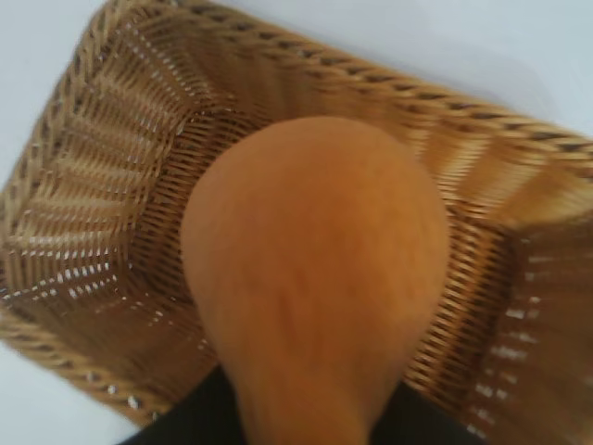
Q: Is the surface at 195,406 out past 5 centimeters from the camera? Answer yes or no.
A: Yes
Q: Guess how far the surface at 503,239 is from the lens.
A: 25.0 centimeters
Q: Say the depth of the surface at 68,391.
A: 27.5 centimeters
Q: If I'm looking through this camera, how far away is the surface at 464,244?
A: 25.3 centimeters
